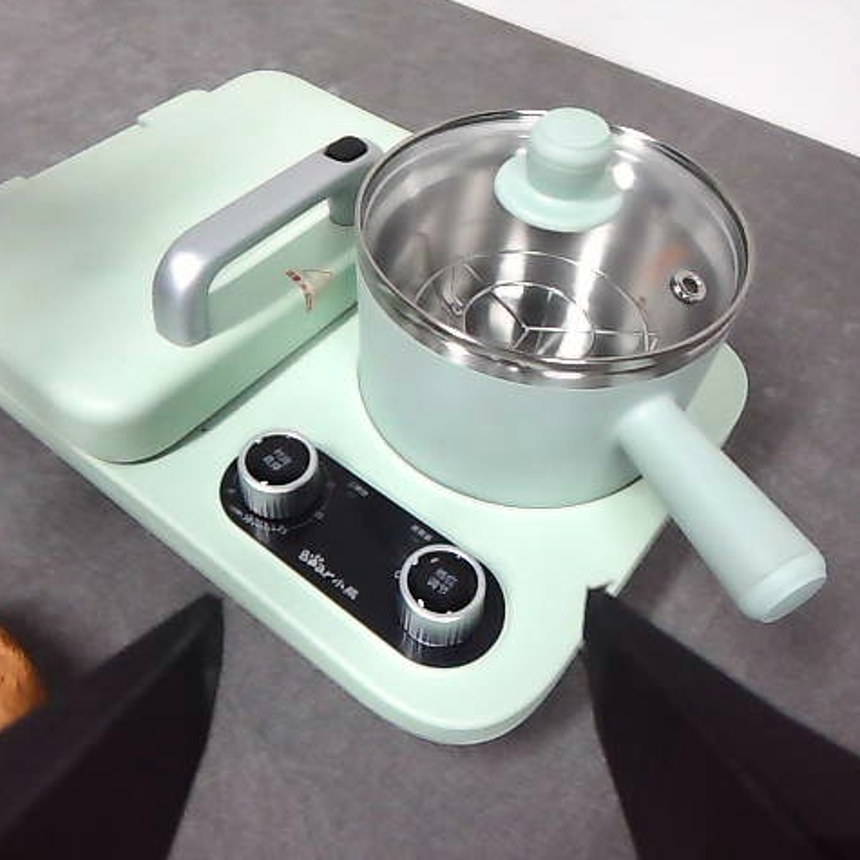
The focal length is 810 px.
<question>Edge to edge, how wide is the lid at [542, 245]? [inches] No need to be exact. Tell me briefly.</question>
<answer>The breadth of the lid at [542, 245] is about 4 in.</answer>
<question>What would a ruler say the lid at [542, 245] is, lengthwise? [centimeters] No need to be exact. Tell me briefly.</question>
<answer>The actual length of the lid at [542, 245] is close to 15 cm.</answer>
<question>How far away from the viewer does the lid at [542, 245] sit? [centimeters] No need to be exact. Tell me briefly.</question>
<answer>Looking through the camera, the lid at [542, 245] is about 32 cm away.</answer>
